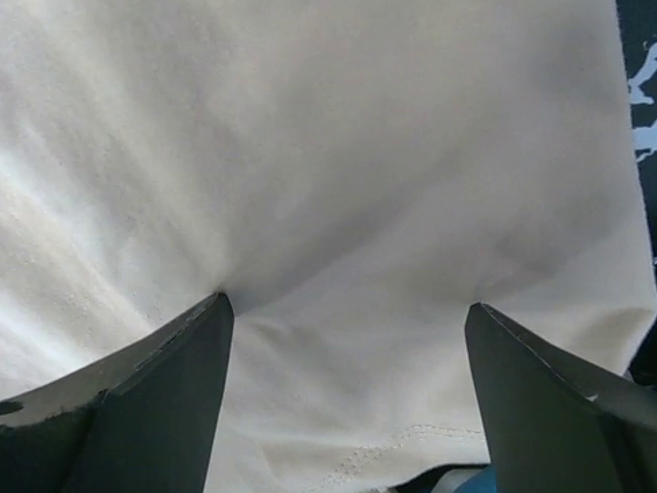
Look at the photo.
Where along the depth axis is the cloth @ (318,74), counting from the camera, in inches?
4.6 inches.
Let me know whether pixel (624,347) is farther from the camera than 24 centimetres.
No.
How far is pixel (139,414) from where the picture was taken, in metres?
0.088 metres.
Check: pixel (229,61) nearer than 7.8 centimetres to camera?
No.
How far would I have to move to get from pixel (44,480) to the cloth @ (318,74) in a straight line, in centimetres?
8.9 centimetres.
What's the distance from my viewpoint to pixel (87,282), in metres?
0.146 metres.
